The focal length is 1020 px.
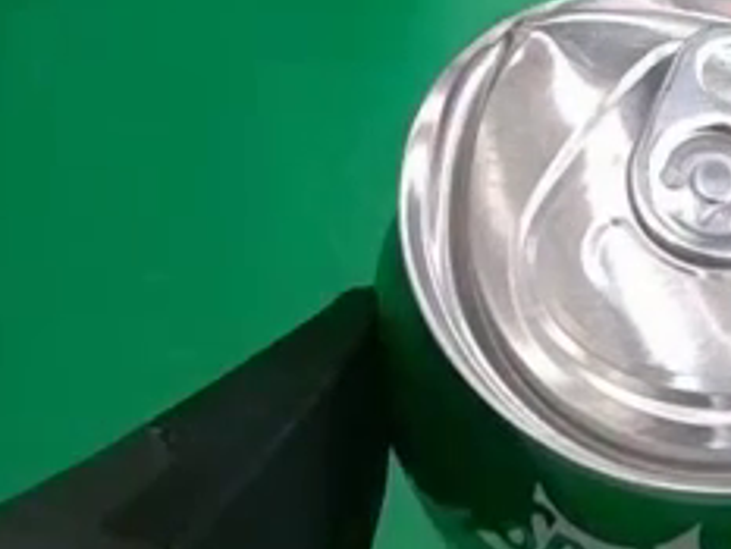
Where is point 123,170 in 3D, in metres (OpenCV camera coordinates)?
(-0.067, -0.031, 0.318)

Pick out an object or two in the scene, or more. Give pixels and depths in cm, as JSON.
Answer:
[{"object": "green Sprite can", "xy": [698, 243], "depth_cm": 8.3}]

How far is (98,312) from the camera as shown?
0.30m

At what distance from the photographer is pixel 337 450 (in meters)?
0.09

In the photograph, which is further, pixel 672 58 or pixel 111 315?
pixel 111 315

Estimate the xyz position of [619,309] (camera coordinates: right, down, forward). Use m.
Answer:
(0.021, 0.003, 0.083)

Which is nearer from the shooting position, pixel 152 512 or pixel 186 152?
pixel 152 512

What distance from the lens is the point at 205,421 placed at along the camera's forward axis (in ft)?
0.27

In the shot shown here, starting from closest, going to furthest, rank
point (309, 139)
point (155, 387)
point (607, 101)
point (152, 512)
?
point (152, 512), point (607, 101), point (155, 387), point (309, 139)

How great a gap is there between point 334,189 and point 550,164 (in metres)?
0.22

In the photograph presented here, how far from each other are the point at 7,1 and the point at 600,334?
31.9 centimetres

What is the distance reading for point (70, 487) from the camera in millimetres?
73

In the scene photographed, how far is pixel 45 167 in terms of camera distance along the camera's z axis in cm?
32.2

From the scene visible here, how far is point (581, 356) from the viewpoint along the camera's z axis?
0.269 ft

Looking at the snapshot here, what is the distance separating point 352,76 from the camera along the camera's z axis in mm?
326

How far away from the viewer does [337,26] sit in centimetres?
33.7

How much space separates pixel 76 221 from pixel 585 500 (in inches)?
9.91
